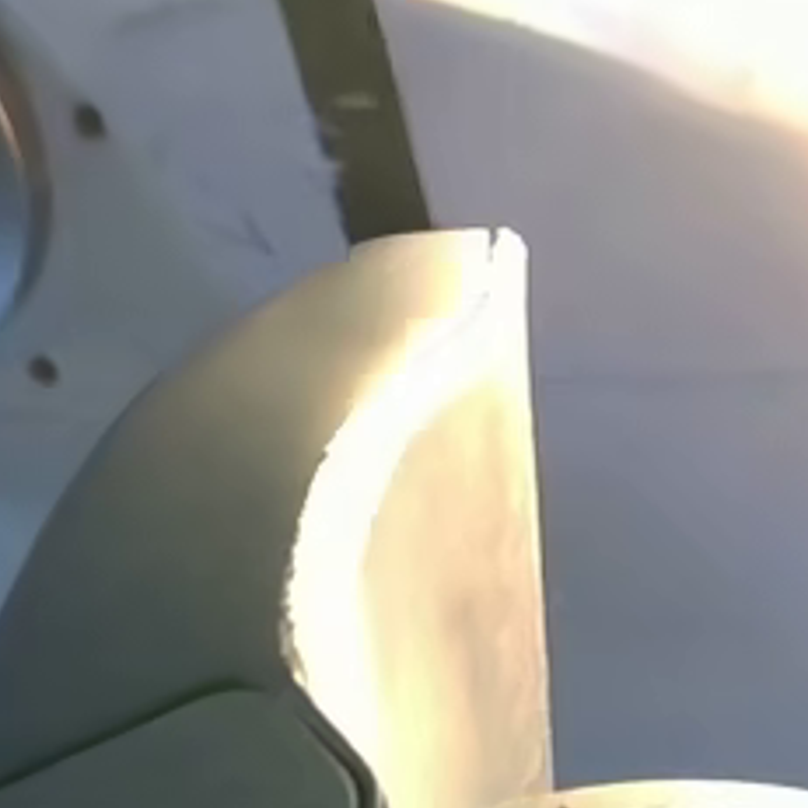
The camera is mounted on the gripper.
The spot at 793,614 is zero centimetres above the table.
